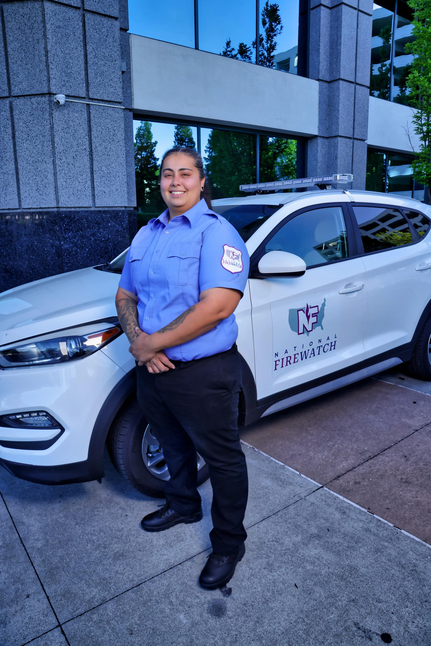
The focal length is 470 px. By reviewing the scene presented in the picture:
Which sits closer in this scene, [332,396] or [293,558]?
[293,558]

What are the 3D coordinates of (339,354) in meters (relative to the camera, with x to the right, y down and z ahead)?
(0.89, 0.22, 3.35)

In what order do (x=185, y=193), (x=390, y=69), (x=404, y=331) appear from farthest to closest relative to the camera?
1. (x=390, y=69)
2. (x=404, y=331)
3. (x=185, y=193)

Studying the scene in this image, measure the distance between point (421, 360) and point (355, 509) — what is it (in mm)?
2023

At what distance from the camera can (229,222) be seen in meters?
2.83

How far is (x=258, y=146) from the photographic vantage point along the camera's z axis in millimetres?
9219

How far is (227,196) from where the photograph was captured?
889cm

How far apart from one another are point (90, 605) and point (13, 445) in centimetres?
80

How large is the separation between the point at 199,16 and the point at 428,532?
850 cm

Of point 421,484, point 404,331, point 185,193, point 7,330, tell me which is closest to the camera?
point 185,193

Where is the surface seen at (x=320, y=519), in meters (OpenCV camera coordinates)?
(0.56, 1.04, 2.49)

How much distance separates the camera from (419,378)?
4398 mm

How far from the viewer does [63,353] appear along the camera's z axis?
224 centimetres

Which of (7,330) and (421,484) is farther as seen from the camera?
(421,484)

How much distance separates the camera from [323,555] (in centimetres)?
224

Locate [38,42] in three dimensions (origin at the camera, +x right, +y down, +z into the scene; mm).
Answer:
(-2123, -3353, 5609)

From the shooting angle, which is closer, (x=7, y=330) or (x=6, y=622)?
(x=6, y=622)

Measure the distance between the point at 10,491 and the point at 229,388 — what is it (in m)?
1.78

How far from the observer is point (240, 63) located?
8336 millimetres

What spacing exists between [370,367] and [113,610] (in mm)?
2505

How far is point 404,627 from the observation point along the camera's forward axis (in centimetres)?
185

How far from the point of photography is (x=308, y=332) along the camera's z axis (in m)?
3.07

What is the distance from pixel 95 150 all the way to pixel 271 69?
4.48 meters
